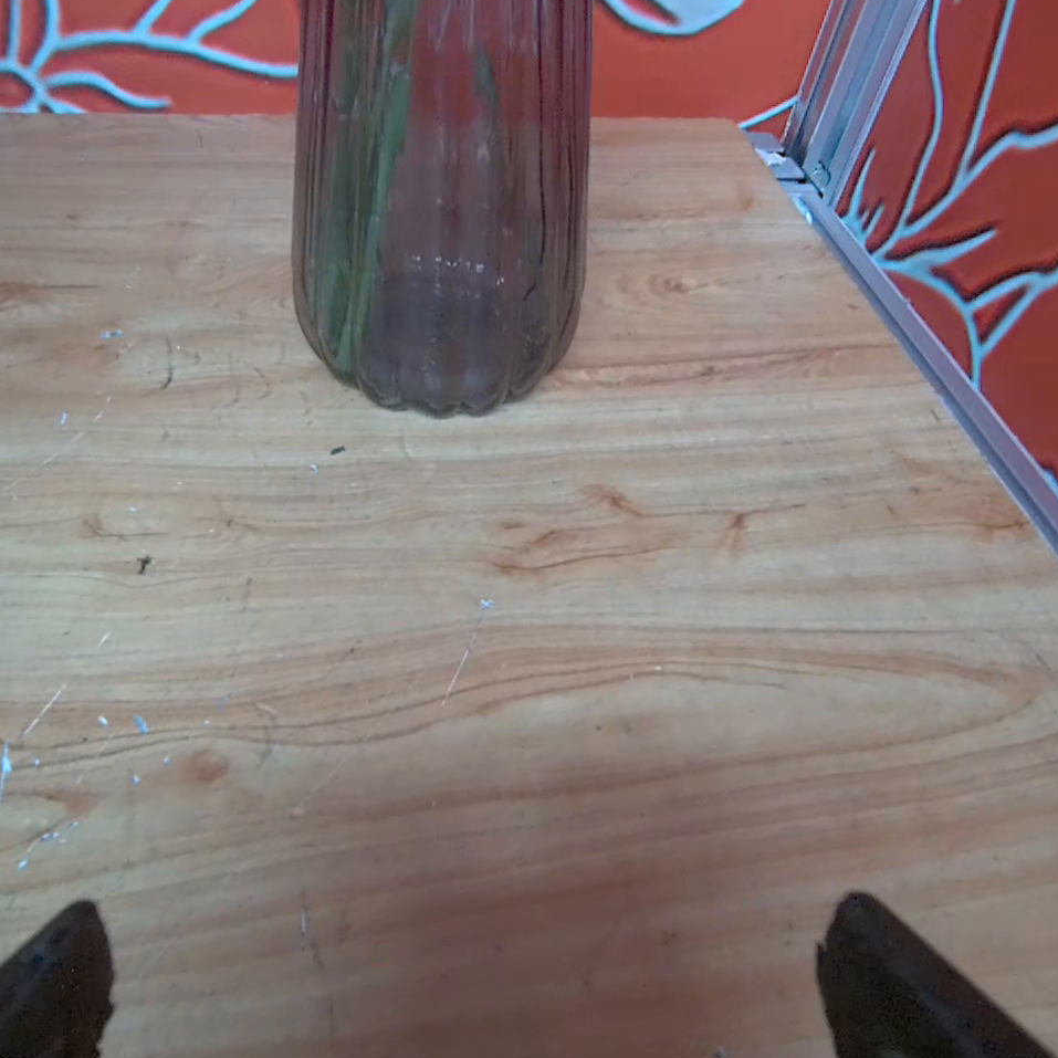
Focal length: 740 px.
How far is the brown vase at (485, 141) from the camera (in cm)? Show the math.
True size ~ 8.8 cm
Edge pixels: (296, 136), (589, 145)
Apparent size = sqrt((589 - 296)**2 + (145 - 136)**2) = 293 px
Depth = focal length * true size / apparent size = 740 * 8.8 / 293 = 22.2 cm
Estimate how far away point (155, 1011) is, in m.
0.149
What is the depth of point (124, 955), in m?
0.154
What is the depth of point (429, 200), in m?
0.212
